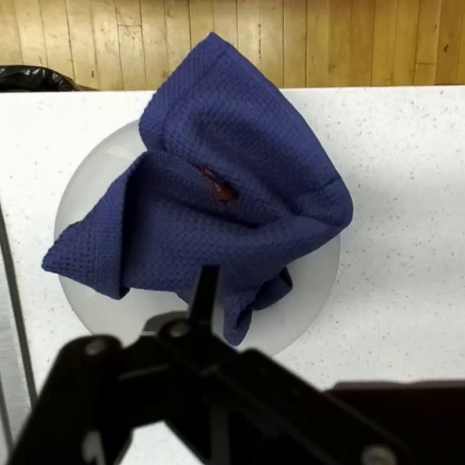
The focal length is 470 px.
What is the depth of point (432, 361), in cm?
48.4
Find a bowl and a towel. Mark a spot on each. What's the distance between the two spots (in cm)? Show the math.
Bowl: at (311, 290), depth ~ 42.1 cm
Towel: at (230, 239), depth ~ 31.3 cm
Offset in the image plane ~ 8.0 cm
Depth offset = 42.1 - 31.3 = 10.8 cm
Distance = sqrt(offset in the image plane**2 + depth offset**2) = sqrt(8.0**2 + 10.8**2) = 13.4 cm
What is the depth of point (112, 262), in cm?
29.2
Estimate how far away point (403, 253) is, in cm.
44.6
